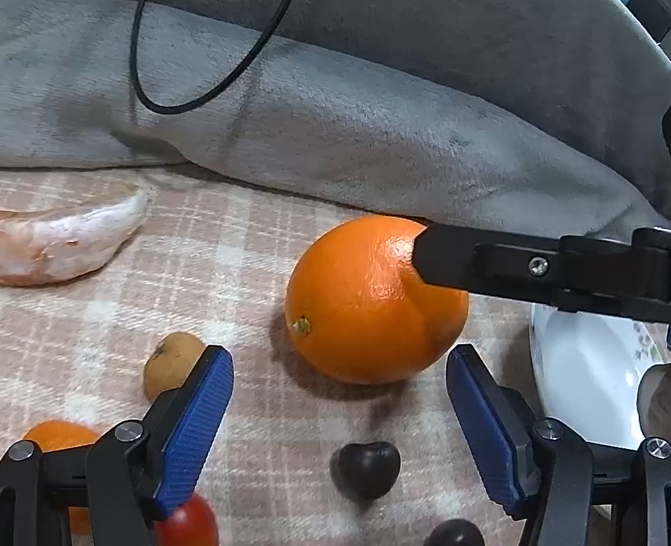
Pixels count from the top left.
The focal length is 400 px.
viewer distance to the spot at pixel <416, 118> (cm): 20.0
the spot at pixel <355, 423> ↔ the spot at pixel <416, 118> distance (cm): 15.6
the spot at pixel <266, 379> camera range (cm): 15.2
